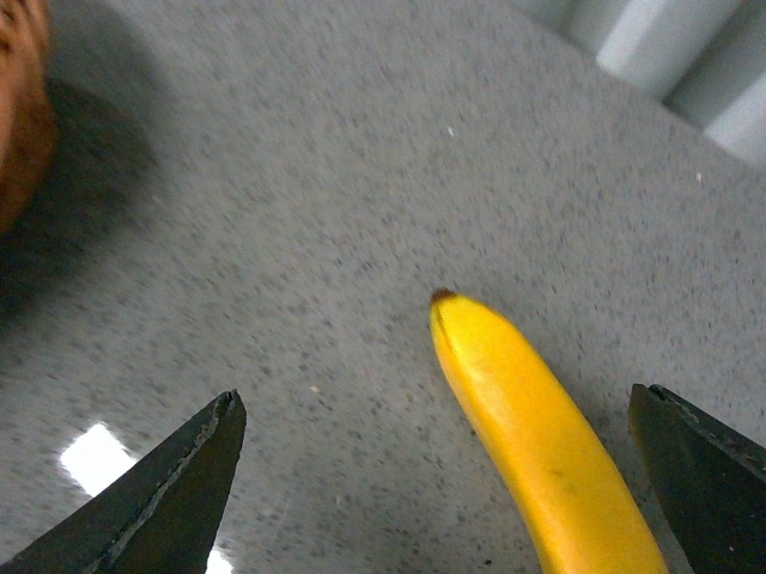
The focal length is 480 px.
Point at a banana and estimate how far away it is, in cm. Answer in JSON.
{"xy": [583, 519], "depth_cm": 14.3}
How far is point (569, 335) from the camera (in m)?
0.203
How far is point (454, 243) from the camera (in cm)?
21.7
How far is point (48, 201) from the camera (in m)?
0.220
